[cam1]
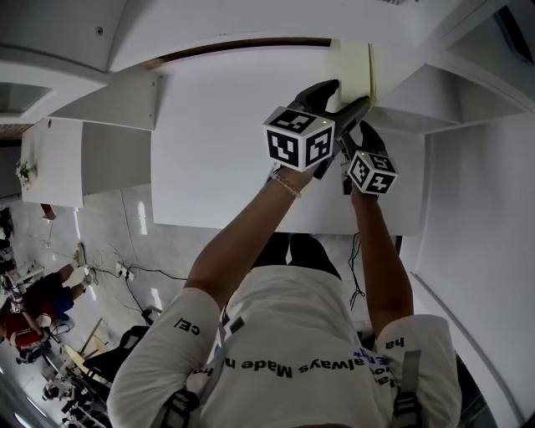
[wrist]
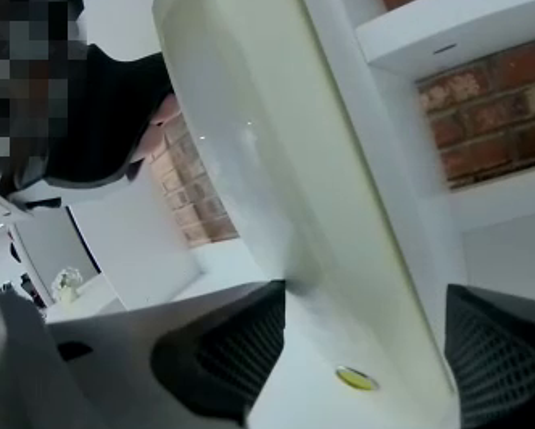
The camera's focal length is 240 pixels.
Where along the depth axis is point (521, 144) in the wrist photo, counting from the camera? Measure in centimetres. Depth: 21.9 cm.
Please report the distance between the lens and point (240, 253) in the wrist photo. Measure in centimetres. 58.0 cm, roughly.
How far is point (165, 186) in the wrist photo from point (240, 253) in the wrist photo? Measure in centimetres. roughly 41.3 cm
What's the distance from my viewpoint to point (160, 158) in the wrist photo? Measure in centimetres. Depth: 78.4 cm.
